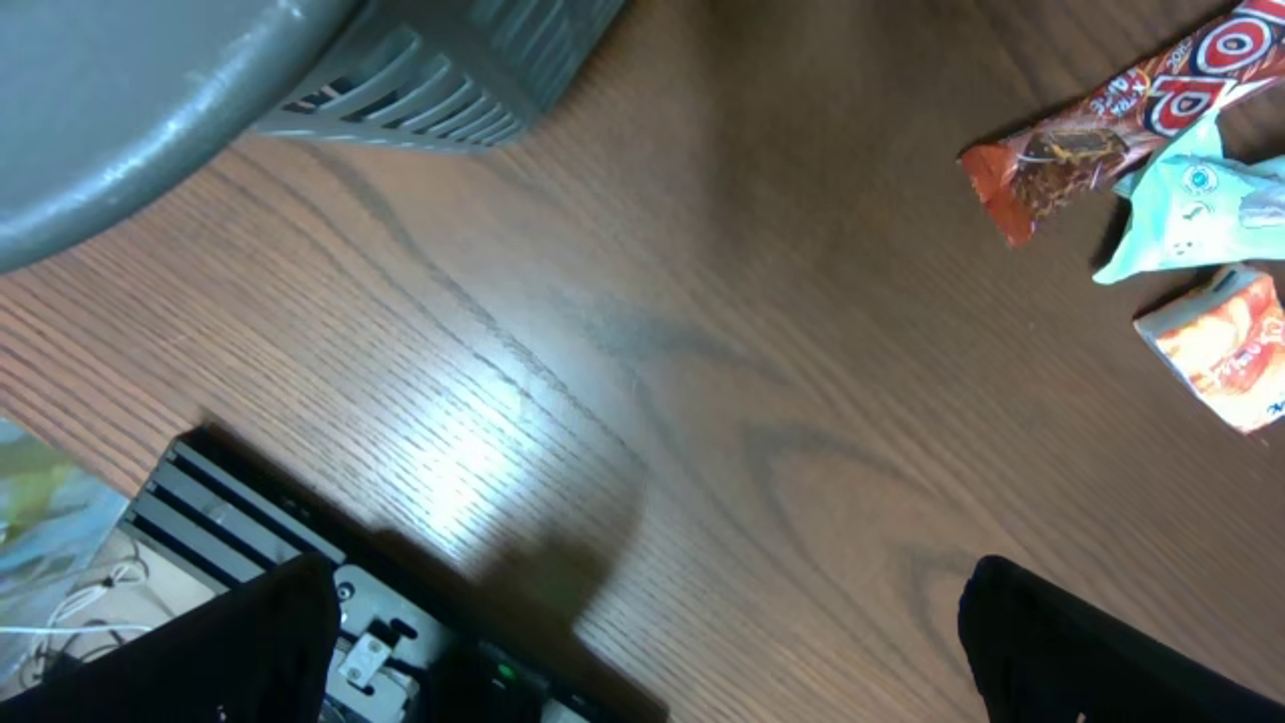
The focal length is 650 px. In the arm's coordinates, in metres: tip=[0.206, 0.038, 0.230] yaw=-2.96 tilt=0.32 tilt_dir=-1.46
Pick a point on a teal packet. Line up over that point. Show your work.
Teal packet: at (1207, 221)
Going straight down, the gripper lands at: (633, 363)
Offset right in the picture ≈ 0.251 m
Offset up in the picture ≈ 0.072 m
Picture right, in the arm's axes = (cos(yaw), sin(yaw)) = (cos(-2.96), sin(-2.96)) = (-0.984, -0.181)
Picture up, in the arm's axes = (-sin(yaw), cos(yaw)) = (0.181, -0.984)
Move = offset right × picture right + offset up × picture up = 0.251 × (-0.984, -0.181) + 0.072 × (0.181, -0.984) = (-0.234, -0.116) m
Goal = tip + move = (0.206, 0.038) + (-0.234, -0.116) = (-0.028, -0.078) m
Distance to move = √((-0.234)² + (-0.116)²) = 0.261 m
Already lined up (within 0.02 m)? 0.261 ≥ 0.02, so no
